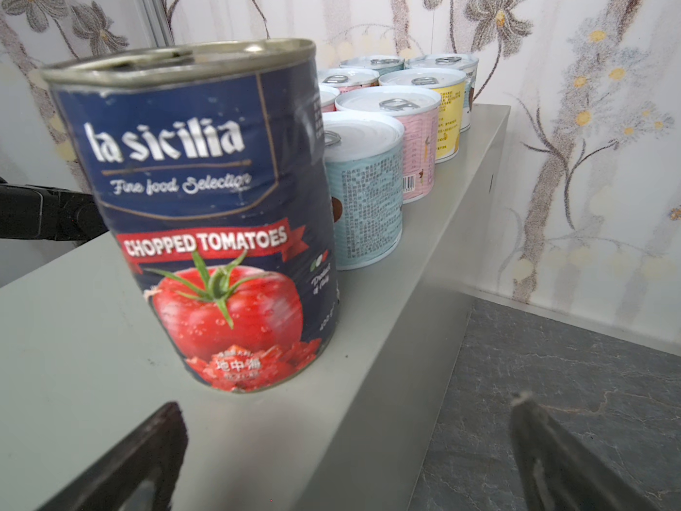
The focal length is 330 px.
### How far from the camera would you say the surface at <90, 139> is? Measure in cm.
around 8.0 cm

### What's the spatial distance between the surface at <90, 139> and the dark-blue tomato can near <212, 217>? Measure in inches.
around 1.3 in

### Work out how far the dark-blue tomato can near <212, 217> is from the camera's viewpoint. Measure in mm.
around 90 mm

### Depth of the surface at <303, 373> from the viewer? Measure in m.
around 0.135 m

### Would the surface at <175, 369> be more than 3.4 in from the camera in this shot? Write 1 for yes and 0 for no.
1

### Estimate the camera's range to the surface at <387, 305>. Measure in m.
around 0.160 m

